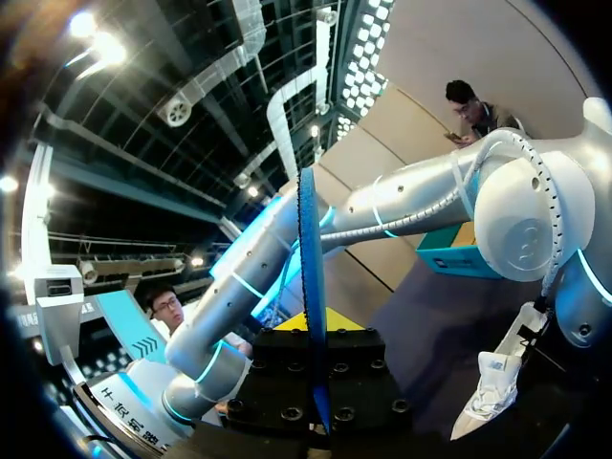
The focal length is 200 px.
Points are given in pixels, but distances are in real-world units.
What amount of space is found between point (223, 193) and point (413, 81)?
7026 mm

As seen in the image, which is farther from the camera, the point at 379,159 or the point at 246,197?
the point at 246,197

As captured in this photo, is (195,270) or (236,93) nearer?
(236,93)

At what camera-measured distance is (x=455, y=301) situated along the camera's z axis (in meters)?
0.508

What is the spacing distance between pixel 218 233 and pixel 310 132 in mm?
5201

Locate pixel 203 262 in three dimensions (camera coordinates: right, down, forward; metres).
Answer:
(-4.638, 1.086, 7.027)

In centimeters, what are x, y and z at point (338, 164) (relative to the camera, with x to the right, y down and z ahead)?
(22.0, -84.4, 231.6)

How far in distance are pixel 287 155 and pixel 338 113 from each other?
2.412 metres

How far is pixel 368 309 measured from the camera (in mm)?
2053

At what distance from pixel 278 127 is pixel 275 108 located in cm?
75.1

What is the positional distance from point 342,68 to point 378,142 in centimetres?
448.8

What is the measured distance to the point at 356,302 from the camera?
2054 millimetres

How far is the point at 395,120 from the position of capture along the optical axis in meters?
2.210

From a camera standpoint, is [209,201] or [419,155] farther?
[209,201]

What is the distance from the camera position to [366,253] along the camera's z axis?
6.804ft

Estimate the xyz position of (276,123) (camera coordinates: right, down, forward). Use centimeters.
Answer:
(-125.7, -326.4, 517.5)

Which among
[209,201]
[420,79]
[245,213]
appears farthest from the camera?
[245,213]

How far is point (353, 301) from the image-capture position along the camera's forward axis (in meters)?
2.056

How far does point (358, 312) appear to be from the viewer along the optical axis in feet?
6.776

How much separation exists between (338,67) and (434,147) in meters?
4.710

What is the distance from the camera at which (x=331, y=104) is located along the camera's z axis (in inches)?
238.11

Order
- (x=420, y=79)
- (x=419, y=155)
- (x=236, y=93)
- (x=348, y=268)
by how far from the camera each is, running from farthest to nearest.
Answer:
(x=236, y=93)
(x=419, y=155)
(x=348, y=268)
(x=420, y=79)

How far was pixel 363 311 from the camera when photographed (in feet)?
6.758
